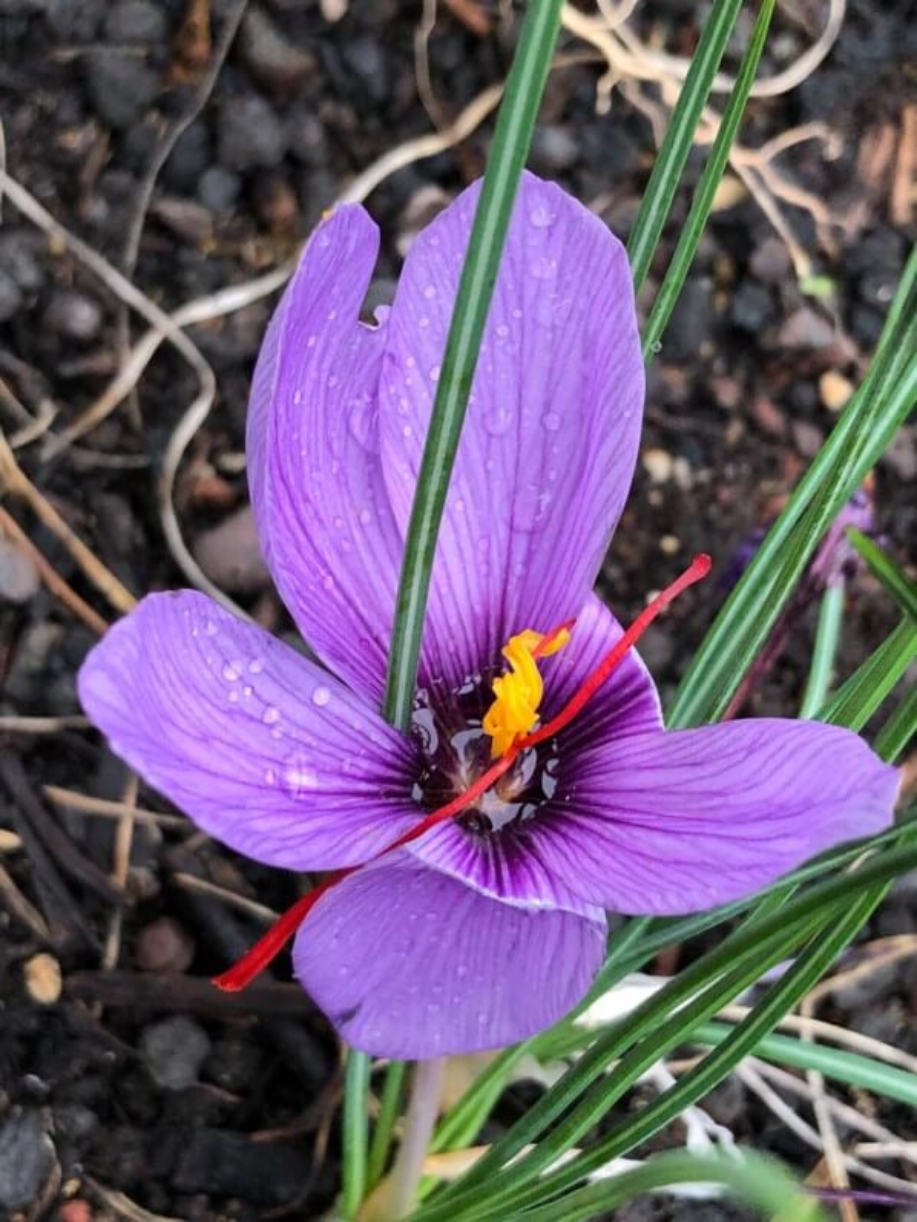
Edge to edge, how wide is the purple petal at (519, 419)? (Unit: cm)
1.8 cm.
